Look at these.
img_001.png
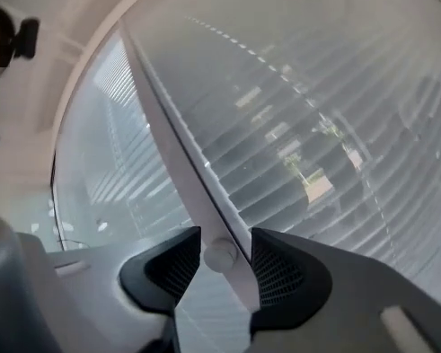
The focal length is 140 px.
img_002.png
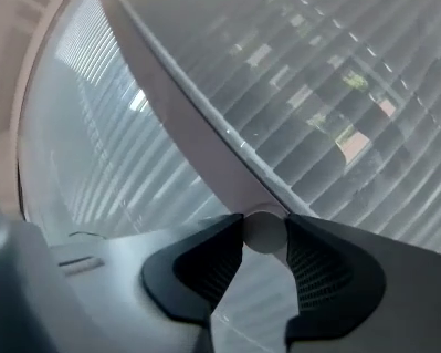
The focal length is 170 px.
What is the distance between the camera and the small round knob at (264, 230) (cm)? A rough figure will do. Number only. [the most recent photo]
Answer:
10
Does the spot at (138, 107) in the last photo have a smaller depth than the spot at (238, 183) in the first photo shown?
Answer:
no
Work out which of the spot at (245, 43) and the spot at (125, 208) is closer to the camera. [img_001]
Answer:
spot at (245, 43)
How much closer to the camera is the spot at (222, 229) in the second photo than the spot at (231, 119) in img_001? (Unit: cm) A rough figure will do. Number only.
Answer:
5
